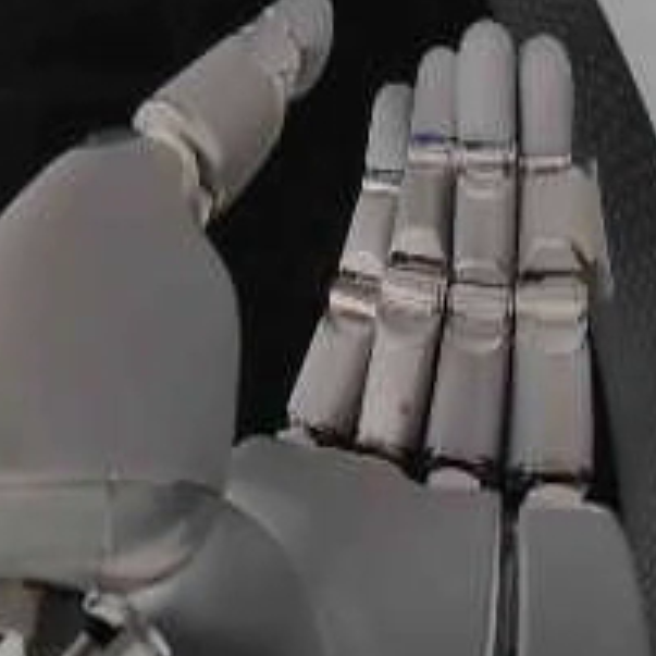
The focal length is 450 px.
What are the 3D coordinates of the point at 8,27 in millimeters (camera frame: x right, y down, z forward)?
(-781, -551, 772)

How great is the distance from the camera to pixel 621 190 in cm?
22.5

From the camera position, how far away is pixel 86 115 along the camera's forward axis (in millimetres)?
752

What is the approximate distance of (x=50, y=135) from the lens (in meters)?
0.750

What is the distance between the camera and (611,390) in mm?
282

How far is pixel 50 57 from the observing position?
76.5 centimetres

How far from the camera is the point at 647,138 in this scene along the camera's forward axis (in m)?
0.188

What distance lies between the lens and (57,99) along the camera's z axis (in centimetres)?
75.6

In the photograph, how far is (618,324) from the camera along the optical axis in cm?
25.9

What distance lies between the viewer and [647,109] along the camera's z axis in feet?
0.564

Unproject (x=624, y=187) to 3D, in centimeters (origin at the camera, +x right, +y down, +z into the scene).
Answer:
(17.3, -5.4, 22.1)
